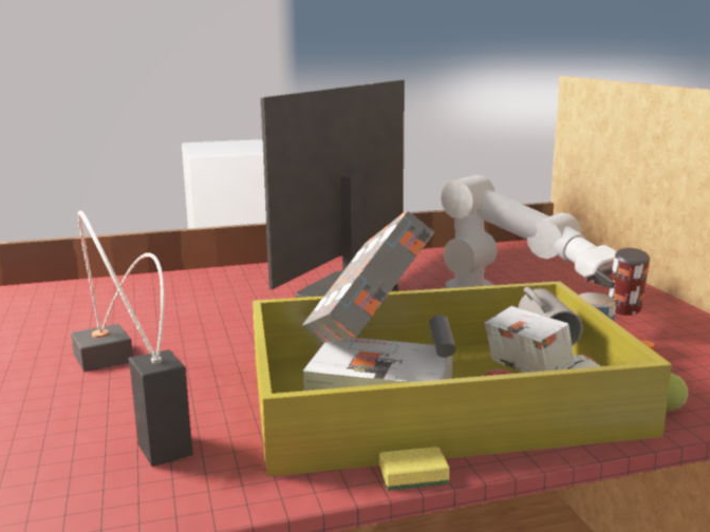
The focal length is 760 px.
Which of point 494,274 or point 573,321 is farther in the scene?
point 494,274

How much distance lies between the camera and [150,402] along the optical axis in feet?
3.476

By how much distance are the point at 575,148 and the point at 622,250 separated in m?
0.707

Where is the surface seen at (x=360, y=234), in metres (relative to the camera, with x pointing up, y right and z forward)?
(0.073, 0.014, 1.791)

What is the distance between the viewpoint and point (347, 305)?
43.03 inches

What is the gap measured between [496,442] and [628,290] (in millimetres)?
525

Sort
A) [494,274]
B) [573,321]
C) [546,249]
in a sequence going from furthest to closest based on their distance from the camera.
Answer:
[494,274] > [546,249] > [573,321]

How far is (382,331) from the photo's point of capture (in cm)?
144.9

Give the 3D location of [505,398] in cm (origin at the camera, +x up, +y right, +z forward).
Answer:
(-19.0, 21.6, 108.6)

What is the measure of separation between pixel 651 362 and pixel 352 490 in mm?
482

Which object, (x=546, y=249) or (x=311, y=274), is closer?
(x=546, y=249)

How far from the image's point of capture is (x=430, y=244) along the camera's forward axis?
216.9 centimetres

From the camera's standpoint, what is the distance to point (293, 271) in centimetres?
160.2

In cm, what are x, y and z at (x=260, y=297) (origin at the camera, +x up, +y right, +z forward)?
(-7.3, -22.2, 178.5)

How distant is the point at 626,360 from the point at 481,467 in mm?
327

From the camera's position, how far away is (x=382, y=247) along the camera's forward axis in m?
1.115

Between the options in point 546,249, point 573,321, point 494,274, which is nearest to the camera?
point 573,321

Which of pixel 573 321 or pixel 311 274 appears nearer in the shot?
pixel 573 321

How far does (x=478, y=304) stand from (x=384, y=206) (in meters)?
0.551

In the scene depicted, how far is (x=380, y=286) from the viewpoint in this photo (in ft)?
3.629

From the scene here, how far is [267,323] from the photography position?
4.616 ft

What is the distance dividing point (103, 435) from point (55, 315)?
0.596 m

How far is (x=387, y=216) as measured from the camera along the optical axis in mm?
1964
